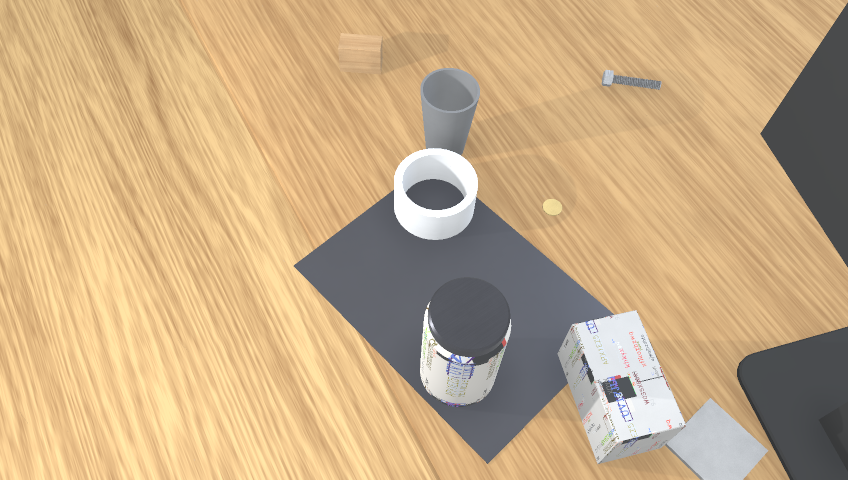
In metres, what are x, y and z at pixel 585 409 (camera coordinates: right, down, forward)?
(0.158, 0.166, 0.726)

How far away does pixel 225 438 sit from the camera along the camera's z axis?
1418mm

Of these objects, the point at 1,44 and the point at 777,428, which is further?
the point at 1,44

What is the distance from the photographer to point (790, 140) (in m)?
0.731

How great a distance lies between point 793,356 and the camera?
77.9 centimetres

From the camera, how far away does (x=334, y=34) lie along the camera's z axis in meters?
1.011

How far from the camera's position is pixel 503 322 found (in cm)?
63.9

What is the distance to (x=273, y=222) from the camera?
1670 millimetres

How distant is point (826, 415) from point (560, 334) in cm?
26.9

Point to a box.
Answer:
[619,387]

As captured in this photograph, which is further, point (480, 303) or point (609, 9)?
point (609, 9)

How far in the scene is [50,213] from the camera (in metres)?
1.662

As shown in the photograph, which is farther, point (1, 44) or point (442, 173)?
point (1, 44)

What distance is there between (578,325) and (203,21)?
26.11 inches

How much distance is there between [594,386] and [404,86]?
0.474 metres

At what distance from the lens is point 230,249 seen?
1.630m

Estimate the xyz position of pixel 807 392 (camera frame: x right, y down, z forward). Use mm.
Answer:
(393, 156, 759)

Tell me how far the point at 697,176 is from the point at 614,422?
379 millimetres

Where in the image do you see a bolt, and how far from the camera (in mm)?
(628, 81), 967 mm
